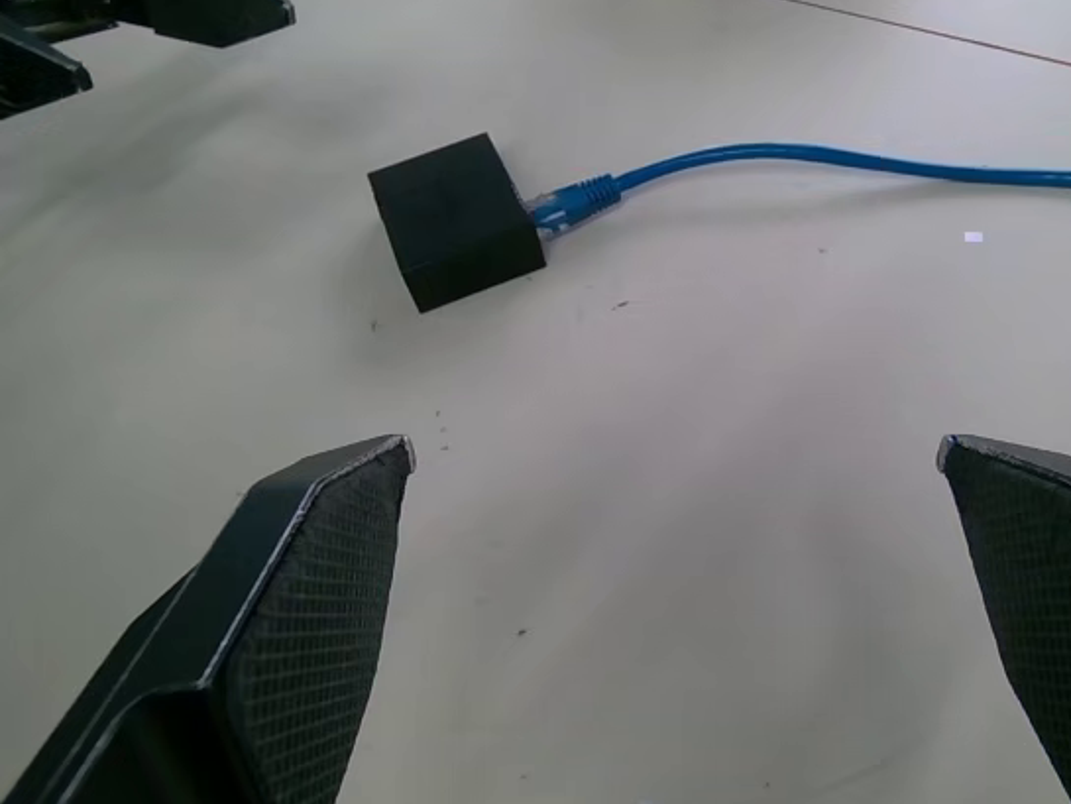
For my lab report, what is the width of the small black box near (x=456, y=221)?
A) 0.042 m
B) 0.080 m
A
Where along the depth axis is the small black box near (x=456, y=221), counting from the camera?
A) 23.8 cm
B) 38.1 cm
A
